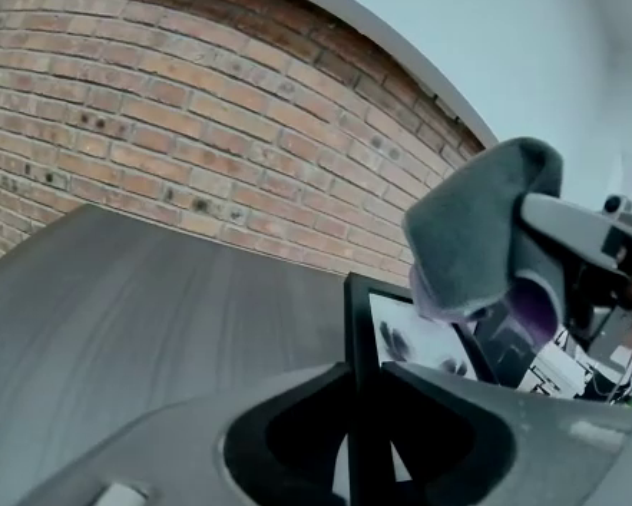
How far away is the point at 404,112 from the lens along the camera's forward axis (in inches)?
22.28

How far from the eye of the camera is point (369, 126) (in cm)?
57.3

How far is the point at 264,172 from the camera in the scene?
22.90 inches

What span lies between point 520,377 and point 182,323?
1424 mm

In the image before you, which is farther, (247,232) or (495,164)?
(247,232)

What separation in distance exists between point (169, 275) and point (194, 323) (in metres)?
0.141

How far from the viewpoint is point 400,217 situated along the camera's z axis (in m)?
0.726

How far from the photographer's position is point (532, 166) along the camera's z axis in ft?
0.308

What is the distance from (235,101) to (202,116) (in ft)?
0.296

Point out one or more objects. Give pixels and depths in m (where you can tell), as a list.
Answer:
- brick wall (174, 139)
- cloth (476, 234): 0.112 m

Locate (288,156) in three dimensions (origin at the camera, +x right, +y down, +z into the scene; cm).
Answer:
(-8.1, -26.0, 57.6)

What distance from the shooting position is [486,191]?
0.110 meters

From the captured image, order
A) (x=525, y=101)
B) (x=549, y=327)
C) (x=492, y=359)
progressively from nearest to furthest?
1. (x=549, y=327)
2. (x=525, y=101)
3. (x=492, y=359)

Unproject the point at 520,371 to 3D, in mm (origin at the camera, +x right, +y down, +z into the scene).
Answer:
(1029, 641, 716)

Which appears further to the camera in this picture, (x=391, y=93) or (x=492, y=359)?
(x=492, y=359)

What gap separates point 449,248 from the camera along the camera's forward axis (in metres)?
0.120

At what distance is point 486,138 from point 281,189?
70.3 centimetres

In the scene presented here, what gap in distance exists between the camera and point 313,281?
2.141ft
